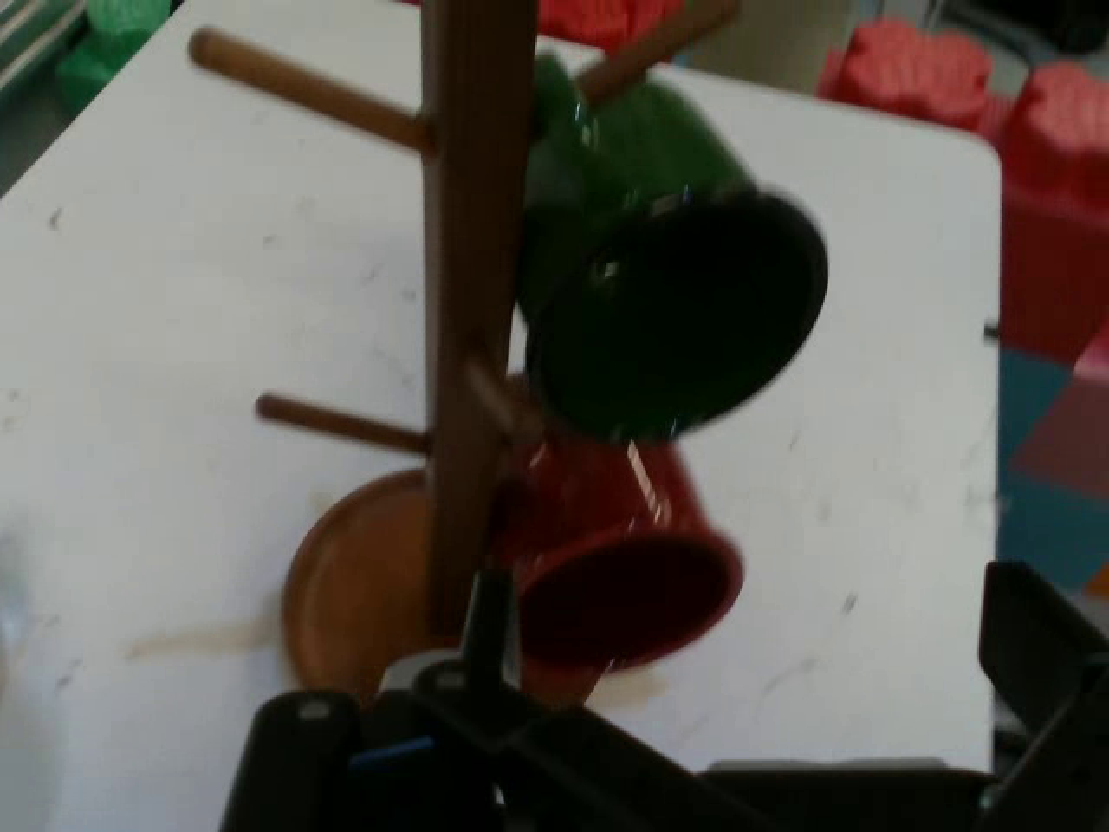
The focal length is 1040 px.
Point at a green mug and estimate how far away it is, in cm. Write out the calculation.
Location: (671, 285)
Edges: (658, 440), (687, 103)
Size in the image = √((687 − 658)² + (440 − 103)²) = 338 px
Physical size ≈ 9.8 cm
Depth = focal length × physical size / size in the image = 1040 × 9.8 / 338 = 30.2 cm
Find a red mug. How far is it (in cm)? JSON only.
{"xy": [645, 581], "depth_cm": 44.5}
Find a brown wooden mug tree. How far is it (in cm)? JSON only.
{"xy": [472, 125], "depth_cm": 25.4}
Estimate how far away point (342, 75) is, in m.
0.73
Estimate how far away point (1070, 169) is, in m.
0.84
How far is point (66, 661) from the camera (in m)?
0.46
